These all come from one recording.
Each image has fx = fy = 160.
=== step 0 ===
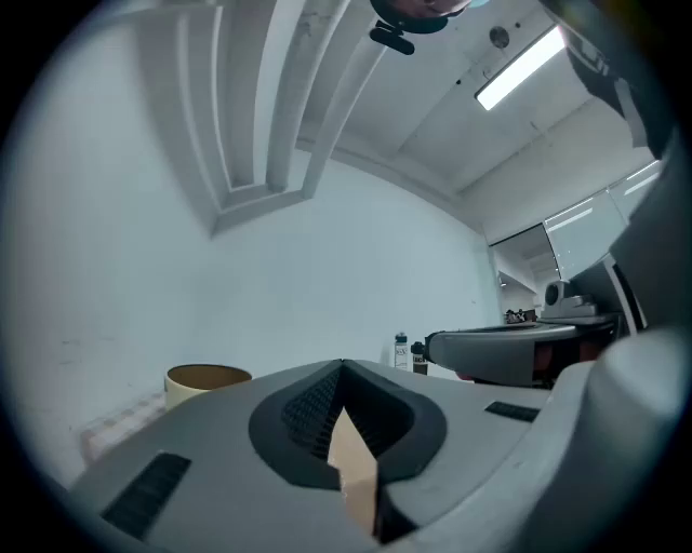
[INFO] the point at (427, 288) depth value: 128.8 centimeters
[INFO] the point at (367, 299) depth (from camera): 102.0 centimeters
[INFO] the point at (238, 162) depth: 75.6 centimeters
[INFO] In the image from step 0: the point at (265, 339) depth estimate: 72.7 centimeters
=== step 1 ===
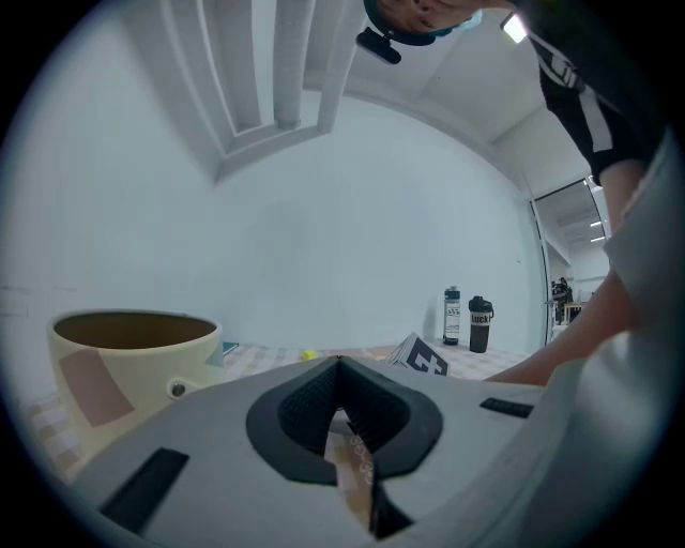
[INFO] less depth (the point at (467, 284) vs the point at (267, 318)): the point at (267, 318)
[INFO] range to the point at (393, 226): 76.0 centimeters
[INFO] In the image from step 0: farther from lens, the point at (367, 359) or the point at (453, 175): the point at (453, 175)
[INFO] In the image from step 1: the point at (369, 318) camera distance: 66.8 centimeters
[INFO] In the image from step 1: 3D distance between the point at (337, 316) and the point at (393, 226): 50.2 centimeters
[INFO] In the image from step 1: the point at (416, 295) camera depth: 73.6 centimeters
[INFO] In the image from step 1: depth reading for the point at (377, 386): 6.8 centimeters
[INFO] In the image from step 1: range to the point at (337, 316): 63.8 centimeters
